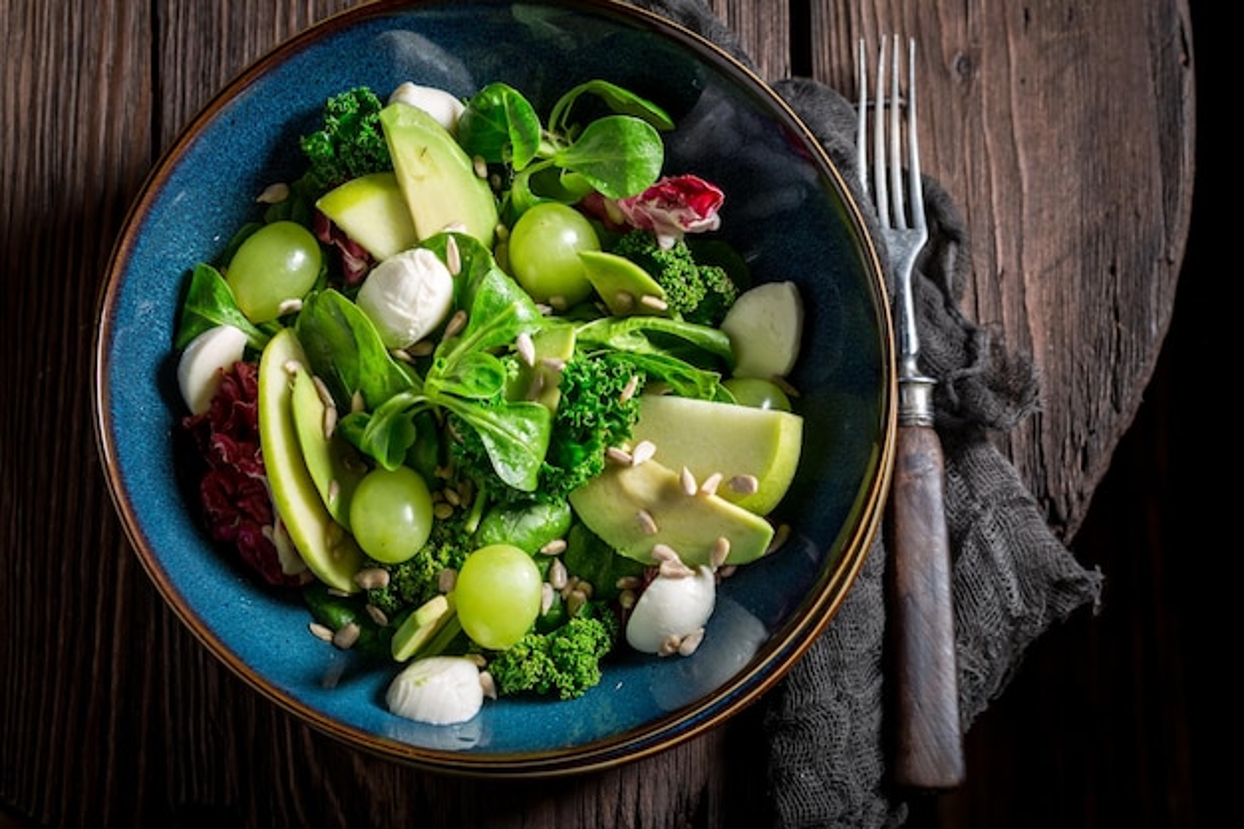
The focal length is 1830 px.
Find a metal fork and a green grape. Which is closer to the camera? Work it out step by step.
Metal fork: pixel (915, 448), depth ≈ 49.8 cm
Green grape: pixel (497, 595), depth ≈ 44.8 cm
Comparison: 44.8 < 49.8
Closer: green grape
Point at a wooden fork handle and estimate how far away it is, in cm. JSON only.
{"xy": [925, 617], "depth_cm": 50.0}
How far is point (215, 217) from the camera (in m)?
0.488
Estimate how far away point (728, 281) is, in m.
0.488
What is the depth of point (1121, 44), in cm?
54.0
